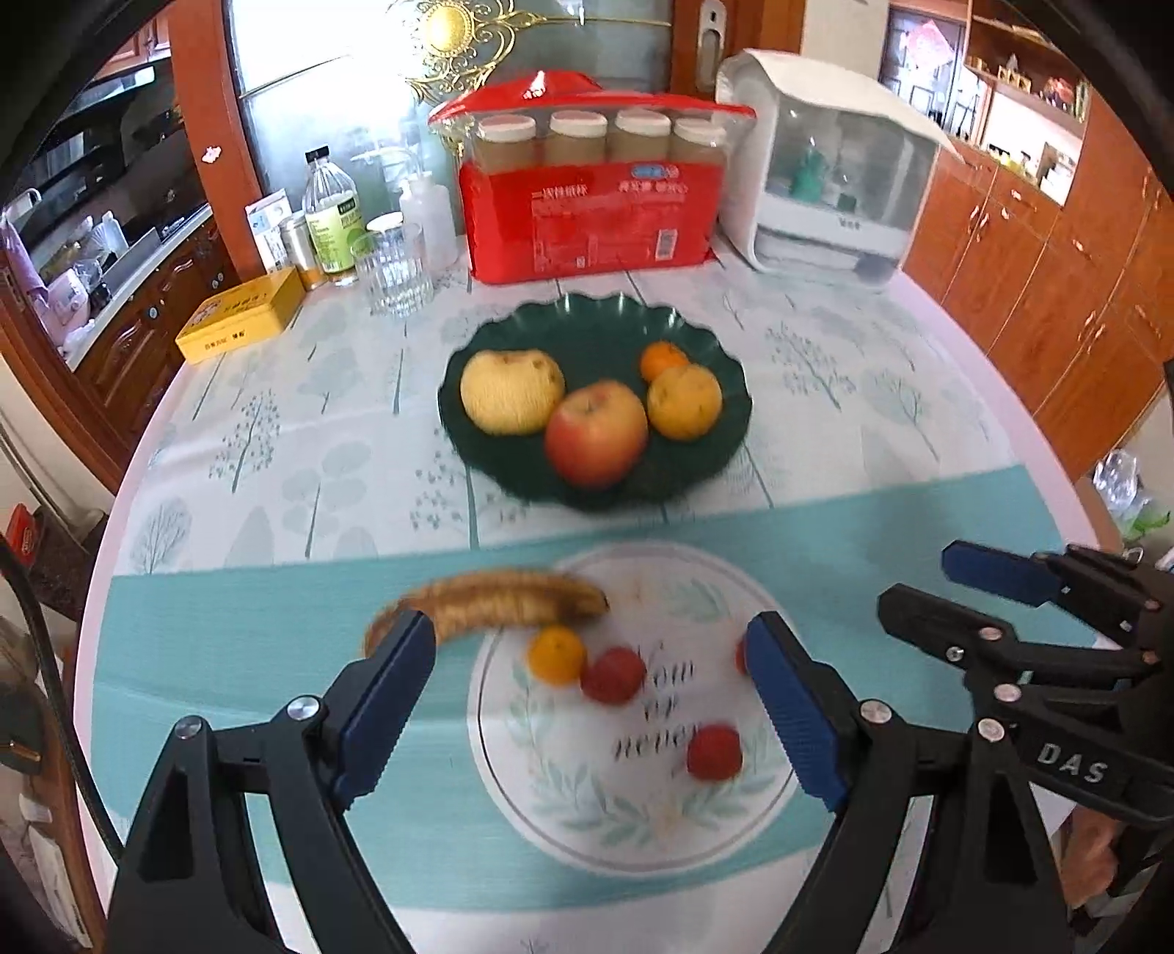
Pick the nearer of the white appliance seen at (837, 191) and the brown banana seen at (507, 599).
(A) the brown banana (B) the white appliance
A
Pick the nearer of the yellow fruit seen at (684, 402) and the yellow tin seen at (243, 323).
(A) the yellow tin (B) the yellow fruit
B
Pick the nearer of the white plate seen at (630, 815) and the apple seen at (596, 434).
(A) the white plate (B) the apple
A
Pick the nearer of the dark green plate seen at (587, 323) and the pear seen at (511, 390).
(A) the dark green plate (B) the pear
B
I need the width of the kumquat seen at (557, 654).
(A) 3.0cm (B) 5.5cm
A
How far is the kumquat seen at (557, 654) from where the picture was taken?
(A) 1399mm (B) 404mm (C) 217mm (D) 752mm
C
